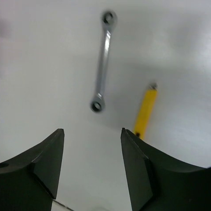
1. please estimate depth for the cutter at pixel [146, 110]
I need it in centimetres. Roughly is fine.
23
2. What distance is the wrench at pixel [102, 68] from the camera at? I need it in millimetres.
245
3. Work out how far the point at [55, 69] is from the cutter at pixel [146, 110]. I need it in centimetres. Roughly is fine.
16
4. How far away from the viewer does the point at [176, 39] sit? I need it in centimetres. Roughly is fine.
20
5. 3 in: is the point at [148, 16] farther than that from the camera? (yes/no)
Yes.
